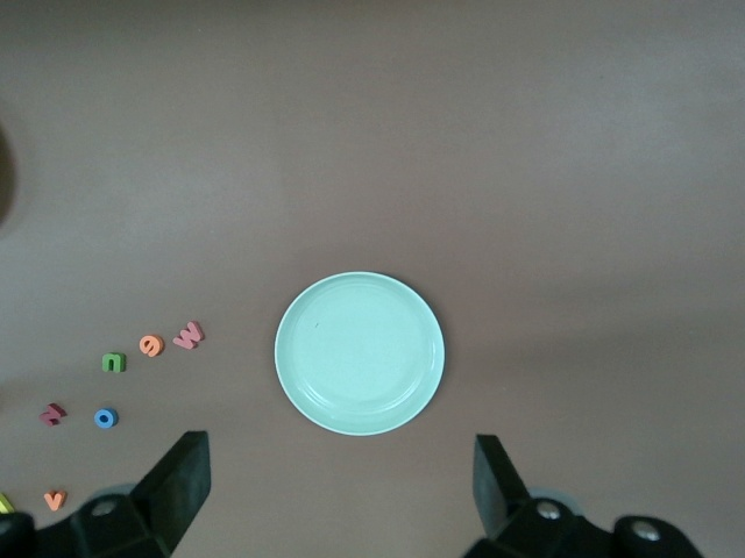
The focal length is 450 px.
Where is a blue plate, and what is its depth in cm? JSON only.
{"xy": [361, 345], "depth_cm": 54.5}
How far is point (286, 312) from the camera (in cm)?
52.2
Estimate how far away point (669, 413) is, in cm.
54.6
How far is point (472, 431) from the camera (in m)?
0.559
